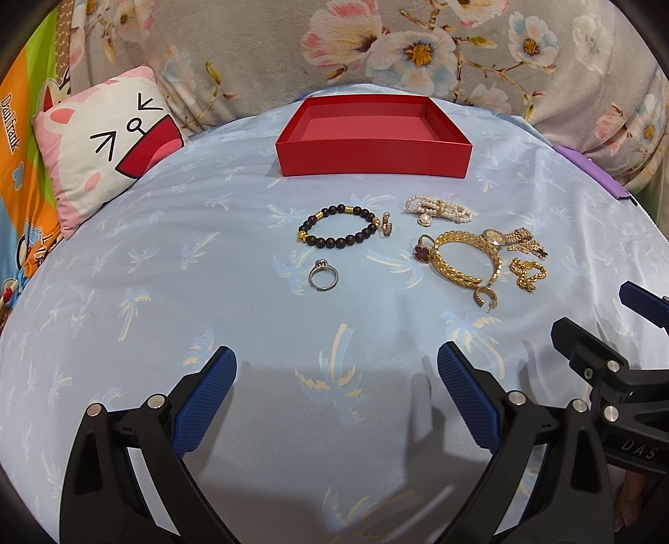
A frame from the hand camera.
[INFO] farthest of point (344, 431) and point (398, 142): point (398, 142)
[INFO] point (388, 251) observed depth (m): 0.20
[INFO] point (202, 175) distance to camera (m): 0.35
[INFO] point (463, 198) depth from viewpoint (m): 0.25
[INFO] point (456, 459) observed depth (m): 0.09
